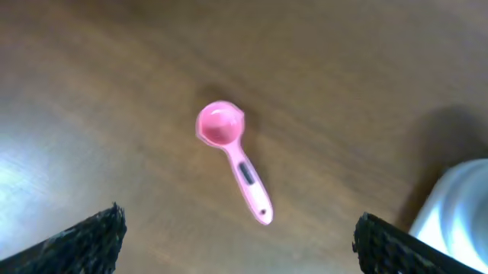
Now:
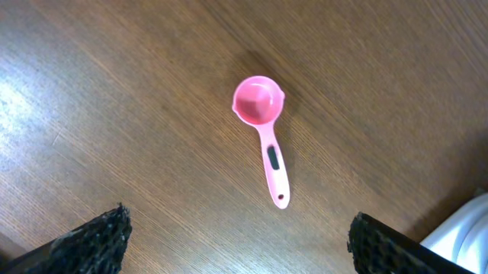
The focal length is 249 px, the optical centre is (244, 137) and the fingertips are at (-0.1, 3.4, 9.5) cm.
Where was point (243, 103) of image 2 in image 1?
[208, 129]
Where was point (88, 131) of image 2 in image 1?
[70, 182]
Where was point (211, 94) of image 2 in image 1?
[180, 129]
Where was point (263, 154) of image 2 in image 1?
[235, 172]
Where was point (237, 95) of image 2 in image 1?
[201, 123]
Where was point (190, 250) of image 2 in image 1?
out of view
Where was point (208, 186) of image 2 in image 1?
[191, 215]
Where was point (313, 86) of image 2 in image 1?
[269, 105]
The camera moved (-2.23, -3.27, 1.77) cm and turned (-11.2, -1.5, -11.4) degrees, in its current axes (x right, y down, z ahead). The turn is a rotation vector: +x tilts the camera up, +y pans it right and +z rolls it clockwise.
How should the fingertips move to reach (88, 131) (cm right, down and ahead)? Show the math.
Match in image 1: (70, 182)
Lens distortion: small
With the camera's turn undone = (70, 182) rotated by (11.2, 1.5, 11.4) degrees = (79, 99)
Disparity in y = 99 - 131 = -32 px
Pixels from centre = 99 - 137 = -38 px
Depth = (focal length * move down - pixels from centre * move ahead) / disparity = (249 * (-3.27) - (-38) * 1.77) / (-32) = (-814.23 - (-67.26)) / (-32) = -746.97 / (-32) = 23.3 cm
Right of the camera = (x - centre x) * depth / focal length = (88 - 244) * 23.3 / 249 = -14.6 cm
Down from the camera = (y - centre y) * depth / focal length = (131 - 137) * 23.3 / 249 = -0.6 cm
Offset = (right, down, depth) - fingertips = (-14.6, -0.6, 23.3) - (-0.1, 3.4, 9.5) = (-14.5, -4.0, 13.8) cm
Between the fingers? no
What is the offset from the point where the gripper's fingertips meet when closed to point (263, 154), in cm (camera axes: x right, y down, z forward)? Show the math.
Match in image 1: (235, 172)
Lens distortion: small
With the camera's turn undone = (235, 172) rotated by (11.2, 1.5, 11.4) degrees = (240, 122)
Disparity in y = 122 - 154 = -32 px
Pixels from centre = 122 - 137 = -15 px
Depth = (focal length * move down - pixels from centre * move ahead) / disparity = (249 * (-3.27) - (-15) * 1.77) / (-32) = (-814.23 - (-26.55)) / (-32) = -787.68 / (-32) = 24.6 cm
Right of the camera = (x - centre x) * depth / focal length = (263 - 244) * 24.6 / 249 = 1.9 cm
Down from the camera = (y - centre y) * depth / focal length = (154 - 137) * 24.6 / 249 = 1.7 cm
Offset = (right, down, depth) - fingertips = (1.9, 1.7, 24.6) - (-0.1, 3.4, 9.5) = (2.0, -1.7, 15.1) cm
Between the fingers? no
